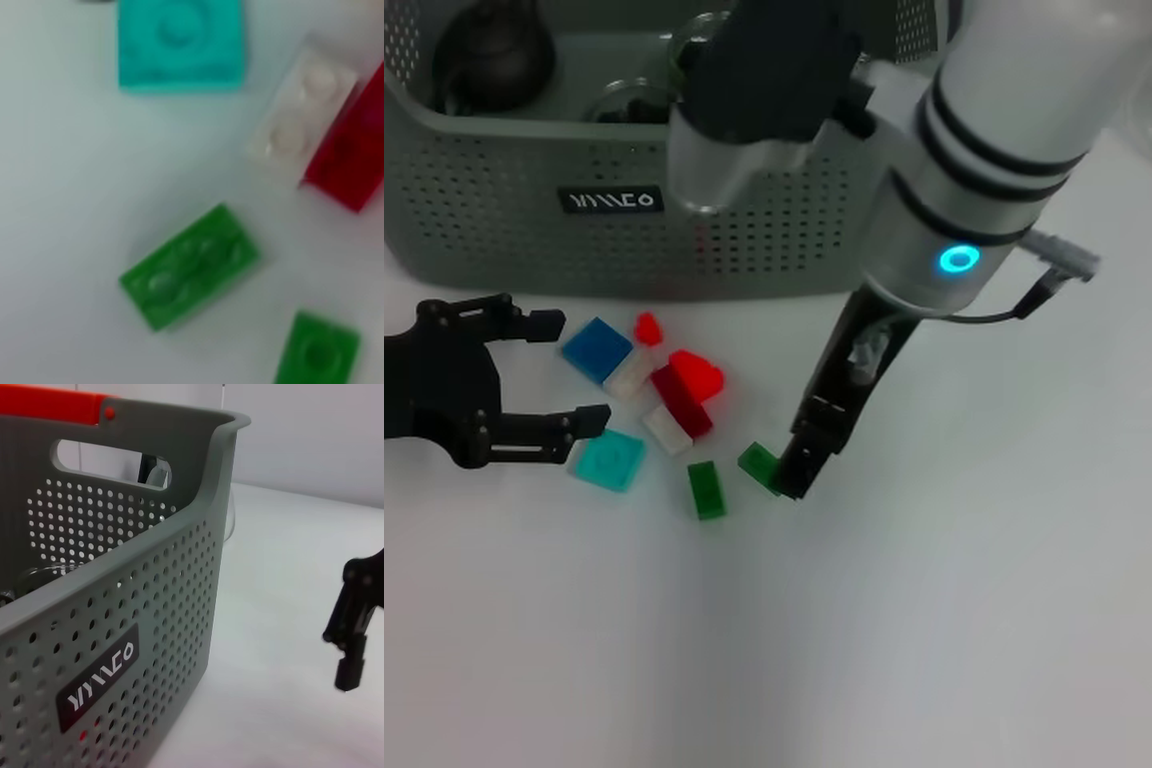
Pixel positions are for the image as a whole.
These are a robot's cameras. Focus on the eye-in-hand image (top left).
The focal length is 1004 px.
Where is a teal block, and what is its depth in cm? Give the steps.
Pixel: (183, 24)
Opposite edges: (117, 23), (244, 23)
Size in pixels = 244 - 117 = 127 px
Actual size ≈ 3.2 cm
Depth = focal length · actual size / size in pixels = 1004 · 3.2 / 127 = 25.3 cm
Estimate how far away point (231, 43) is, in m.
0.253
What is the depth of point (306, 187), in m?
0.251
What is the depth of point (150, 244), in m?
0.253
